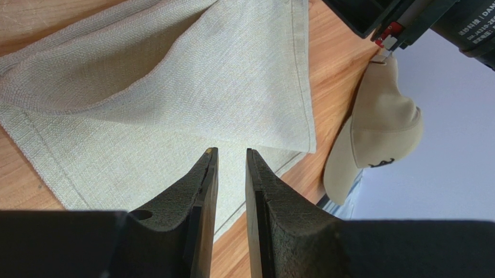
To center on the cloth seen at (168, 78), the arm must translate left.
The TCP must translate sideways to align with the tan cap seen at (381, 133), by 9.2 inches to the right.
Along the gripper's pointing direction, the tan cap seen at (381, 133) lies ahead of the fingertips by 8.5 inches.
